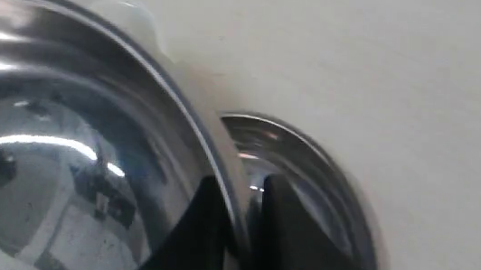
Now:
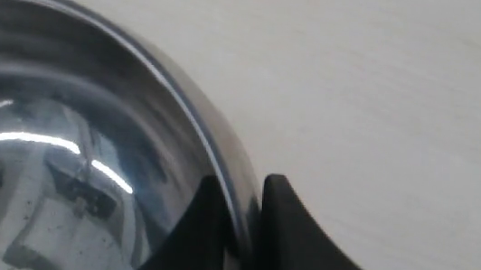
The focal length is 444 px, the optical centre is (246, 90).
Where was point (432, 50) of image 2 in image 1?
out of view
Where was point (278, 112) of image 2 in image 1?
[414, 202]
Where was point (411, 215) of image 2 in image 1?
out of view
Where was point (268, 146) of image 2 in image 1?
[404, 235]
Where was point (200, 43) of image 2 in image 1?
[334, 124]
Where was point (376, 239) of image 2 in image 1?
out of view
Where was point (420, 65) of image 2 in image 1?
out of view
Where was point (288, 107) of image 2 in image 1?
[425, 199]
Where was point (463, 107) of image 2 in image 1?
out of view
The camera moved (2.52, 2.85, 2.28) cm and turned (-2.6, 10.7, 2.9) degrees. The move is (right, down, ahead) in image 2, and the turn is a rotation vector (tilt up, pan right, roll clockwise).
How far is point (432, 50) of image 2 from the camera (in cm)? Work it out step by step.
In image 1: out of view, so can't triangulate
Depth by eye ≈ 17.5 cm
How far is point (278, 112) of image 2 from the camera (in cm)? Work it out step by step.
In image 1: (414, 202)
Lens distortion: small
Corrected for the turn = (414, 202) rotated by (2.6, -10.7, -2.9) degrees = (328, 170)
Disparity in y = 170 − 112 = 58 px
Pixels from centre = 170 − 90 = 80 px
Depth = (focal length × move down − pixels from centre × move ahead) ÷ disparity = (444 × 2.85 − 80 × 2.28) ÷ 58 = (1265.4 − 182.4) ÷ 58 = 1083 ÷ 58 = 18.7 cm
